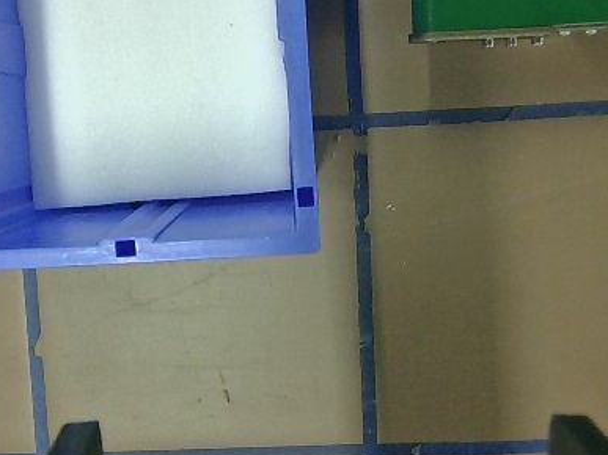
**If I'm looking through this camera, how far away is the point at [91, 193]?
A: 28 cm
B: 81 cm
C: 47 cm**
C

**If I'm looking through this camera, how far away is the point at [267, 181]?
A: 47 cm
B: 82 cm
C: 141 cm
D: 242 cm**
A

**If I'm looking through this camera, how far away is the point at [19, 99]?
A: 125 cm
B: 76 cm
C: 46 cm**
C

**If I'm looking through this camera, how far away is the point at [446, 110]?
A: 22 cm
B: 50 cm
C: 33 cm**
B

**If I'm looking through this camera, how far away is the point at [574, 207]?
A: 25 cm
B: 51 cm
C: 104 cm**
B

**If I'm looking through this camera, how far away is the point at [131, 121]?
A: 47 cm
B: 23 cm**
A

**What is the true 3D distance from the point at [131, 121] to the point at [19, 99]?
A: 11 cm
B: 7 cm**
B

